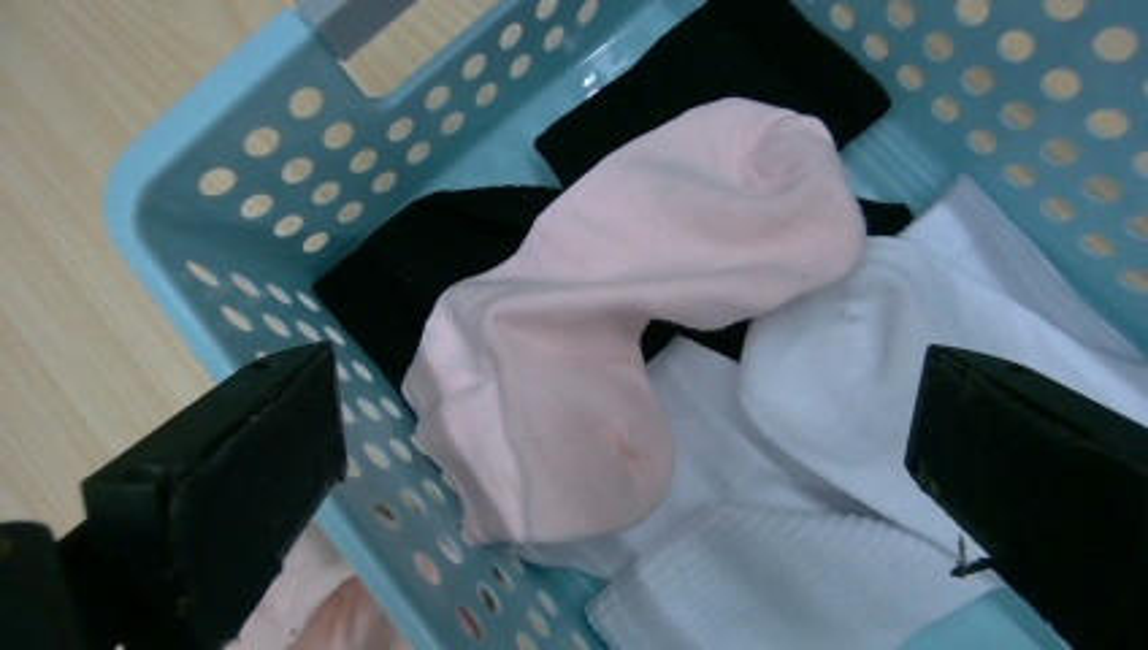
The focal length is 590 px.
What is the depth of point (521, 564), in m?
0.175
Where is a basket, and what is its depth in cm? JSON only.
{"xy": [280, 161], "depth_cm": 15.6}
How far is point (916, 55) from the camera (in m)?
0.178
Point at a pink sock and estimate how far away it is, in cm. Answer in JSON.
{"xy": [708, 226], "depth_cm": 17.0}
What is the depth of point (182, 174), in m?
0.138
